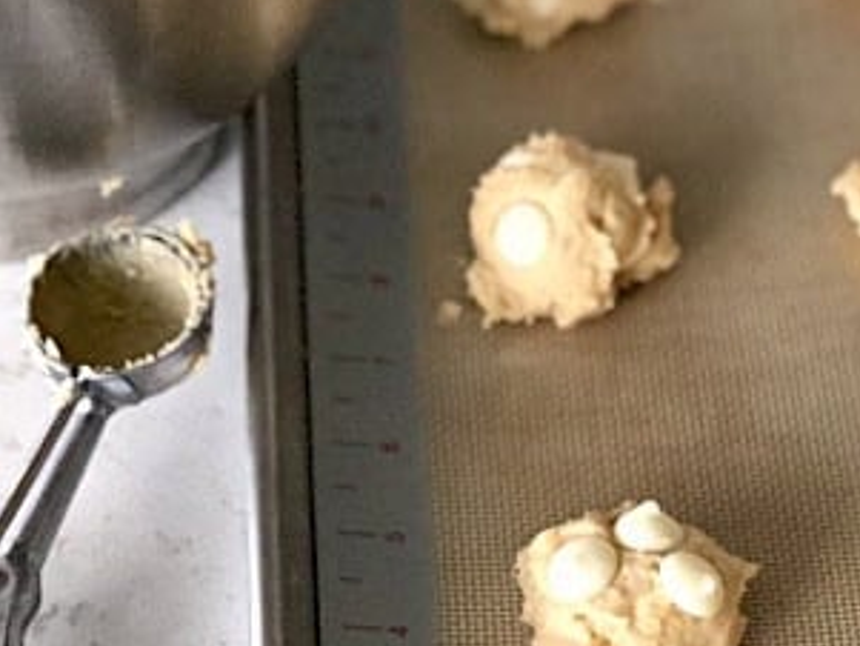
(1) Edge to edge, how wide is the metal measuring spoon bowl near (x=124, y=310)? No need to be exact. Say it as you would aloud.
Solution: four centimetres
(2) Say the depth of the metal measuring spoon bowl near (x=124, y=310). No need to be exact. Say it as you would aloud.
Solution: eighty-one centimetres
